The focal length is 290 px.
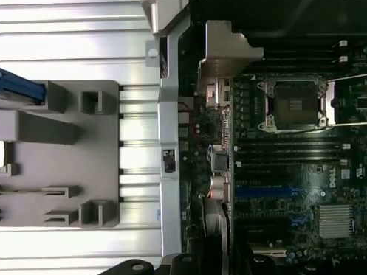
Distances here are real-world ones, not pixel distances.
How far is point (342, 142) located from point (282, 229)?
144 millimetres

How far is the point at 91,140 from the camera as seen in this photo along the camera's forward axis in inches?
16.46

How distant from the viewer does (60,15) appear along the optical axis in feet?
1.43

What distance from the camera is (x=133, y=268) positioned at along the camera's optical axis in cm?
9.8

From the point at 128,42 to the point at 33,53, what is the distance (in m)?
0.14

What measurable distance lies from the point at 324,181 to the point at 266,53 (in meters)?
0.19

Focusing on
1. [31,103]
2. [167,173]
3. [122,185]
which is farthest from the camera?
[122,185]

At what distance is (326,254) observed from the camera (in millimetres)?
377

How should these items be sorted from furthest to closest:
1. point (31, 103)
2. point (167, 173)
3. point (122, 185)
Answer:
1. point (122, 185)
2. point (31, 103)
3. point (167, 173)

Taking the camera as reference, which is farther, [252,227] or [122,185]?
[122,185]

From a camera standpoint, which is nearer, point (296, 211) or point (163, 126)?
point (163, 126)

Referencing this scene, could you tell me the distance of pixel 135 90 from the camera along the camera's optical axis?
422 millimetres

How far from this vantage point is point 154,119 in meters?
0.42

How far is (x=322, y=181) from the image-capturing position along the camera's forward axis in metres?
0.38

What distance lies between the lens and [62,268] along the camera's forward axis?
41.9cm

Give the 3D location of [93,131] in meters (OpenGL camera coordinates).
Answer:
(-0.127, 0.008, -0.419)

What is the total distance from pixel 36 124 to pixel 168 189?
16.9cm

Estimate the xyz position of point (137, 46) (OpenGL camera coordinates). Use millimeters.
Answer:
(-64, 129, -423)

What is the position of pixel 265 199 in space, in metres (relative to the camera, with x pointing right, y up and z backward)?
(0.111, -0.084, -0.386)

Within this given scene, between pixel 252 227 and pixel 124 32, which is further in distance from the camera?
pixel 124 32

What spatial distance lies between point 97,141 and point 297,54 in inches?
11.84

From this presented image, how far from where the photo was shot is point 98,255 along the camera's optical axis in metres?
0.42

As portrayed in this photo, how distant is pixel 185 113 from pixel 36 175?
9.19 inches
